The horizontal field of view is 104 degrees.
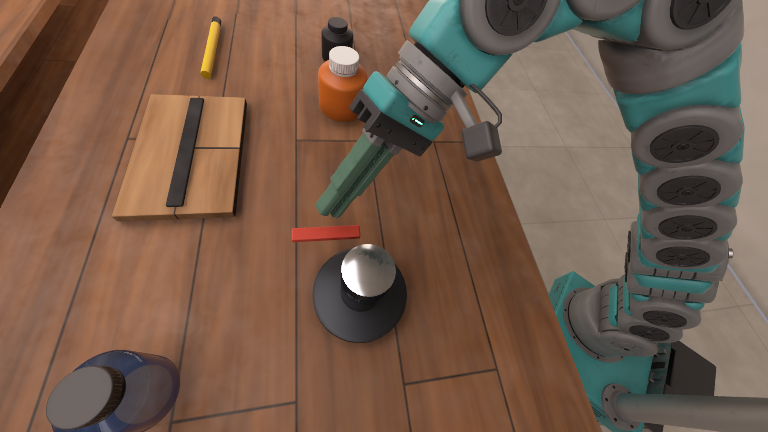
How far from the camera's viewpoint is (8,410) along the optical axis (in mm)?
284

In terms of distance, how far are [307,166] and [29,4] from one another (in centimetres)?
115.9

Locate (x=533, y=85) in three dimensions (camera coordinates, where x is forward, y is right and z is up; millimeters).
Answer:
(2074, 1029, 898)

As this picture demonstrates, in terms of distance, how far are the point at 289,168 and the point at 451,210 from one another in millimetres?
262

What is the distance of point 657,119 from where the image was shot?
288 millimetres

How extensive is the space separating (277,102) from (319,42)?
199mm

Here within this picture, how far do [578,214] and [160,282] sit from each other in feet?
5.815

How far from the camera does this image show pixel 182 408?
306 mm

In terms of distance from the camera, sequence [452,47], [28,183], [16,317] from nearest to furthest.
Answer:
[452,47] → [16,317] → [28,183]

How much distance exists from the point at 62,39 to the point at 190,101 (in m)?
1.397

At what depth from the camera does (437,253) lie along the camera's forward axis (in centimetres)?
43.8

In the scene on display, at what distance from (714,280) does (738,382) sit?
1436 millimetres

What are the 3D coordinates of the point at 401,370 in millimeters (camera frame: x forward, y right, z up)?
(356, 21, -182)

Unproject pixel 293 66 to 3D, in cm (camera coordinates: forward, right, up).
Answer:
(58.0, -17.4, 28.8)

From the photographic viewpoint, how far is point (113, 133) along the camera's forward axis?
17.54 inches

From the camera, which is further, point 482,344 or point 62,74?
point 62,74

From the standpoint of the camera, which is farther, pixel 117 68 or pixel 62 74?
pixel 62 74

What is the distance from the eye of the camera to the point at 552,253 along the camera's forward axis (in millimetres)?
1433

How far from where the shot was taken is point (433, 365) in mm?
364

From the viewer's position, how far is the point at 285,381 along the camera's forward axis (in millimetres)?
332

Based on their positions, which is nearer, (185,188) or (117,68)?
(185,188)

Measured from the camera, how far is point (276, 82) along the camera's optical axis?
0.552 m

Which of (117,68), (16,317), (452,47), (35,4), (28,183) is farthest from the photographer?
(35,4)
